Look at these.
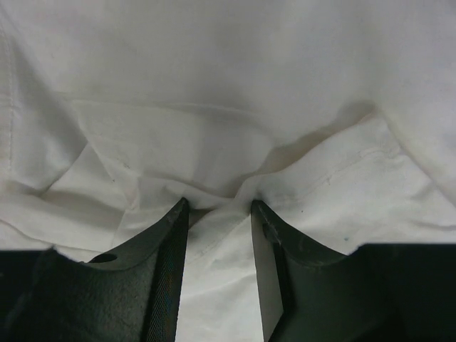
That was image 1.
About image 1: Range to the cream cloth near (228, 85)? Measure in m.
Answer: 0.120 meters
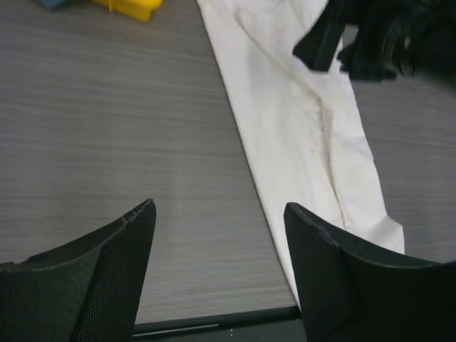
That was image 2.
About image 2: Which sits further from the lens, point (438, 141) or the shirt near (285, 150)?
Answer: point (438, 141)
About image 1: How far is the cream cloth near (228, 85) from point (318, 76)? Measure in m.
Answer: 0.039 meters
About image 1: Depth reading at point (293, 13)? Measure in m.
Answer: 0.107 meters
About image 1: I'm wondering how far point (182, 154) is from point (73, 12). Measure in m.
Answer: 0.070 meters
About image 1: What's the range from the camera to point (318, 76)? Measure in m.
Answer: 0.119 meters
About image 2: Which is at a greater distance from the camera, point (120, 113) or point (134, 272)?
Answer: point (120, 113)
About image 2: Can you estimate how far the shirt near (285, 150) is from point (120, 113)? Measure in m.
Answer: 0.255 meters
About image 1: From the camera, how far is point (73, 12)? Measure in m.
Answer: 0.105 meters
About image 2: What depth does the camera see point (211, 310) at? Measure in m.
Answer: 0.389 meters
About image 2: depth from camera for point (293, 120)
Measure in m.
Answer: 0.468 meters
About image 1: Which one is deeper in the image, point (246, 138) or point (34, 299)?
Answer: point (246, 138)
